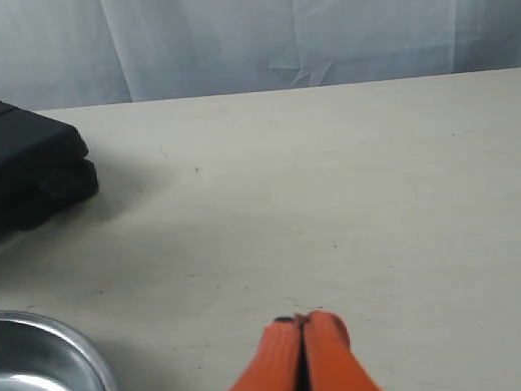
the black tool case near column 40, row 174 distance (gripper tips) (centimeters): 39.5
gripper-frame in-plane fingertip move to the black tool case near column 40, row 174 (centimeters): left: 22.6, then down: 4.2
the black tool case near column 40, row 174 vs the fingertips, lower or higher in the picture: higher
